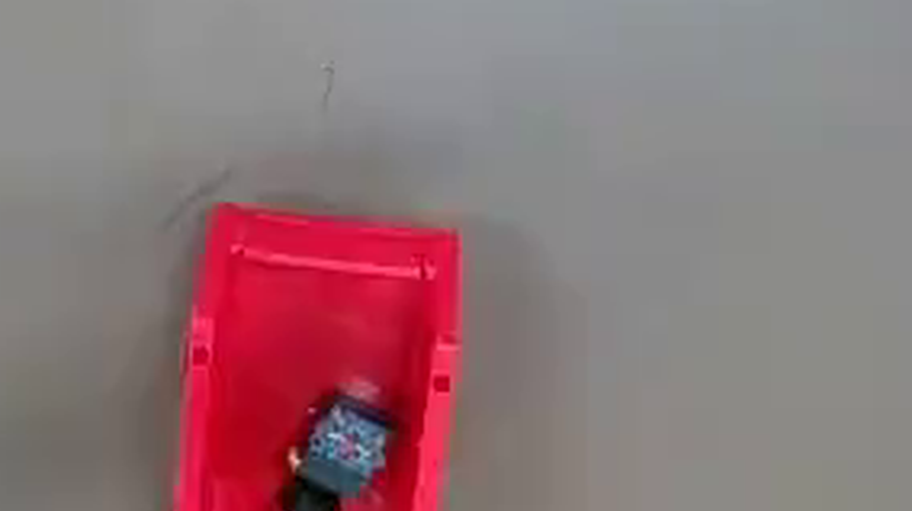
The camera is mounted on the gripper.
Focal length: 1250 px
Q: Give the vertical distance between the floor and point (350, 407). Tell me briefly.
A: It's 35 millimetres up.
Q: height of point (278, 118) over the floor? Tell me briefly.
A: Its height is 0 millimetres.
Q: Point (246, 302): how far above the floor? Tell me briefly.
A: It's 20 millimetres up.
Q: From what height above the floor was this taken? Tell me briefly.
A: It's 588 millimetres up.
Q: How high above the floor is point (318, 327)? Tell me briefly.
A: Its height is 18 millimetres.
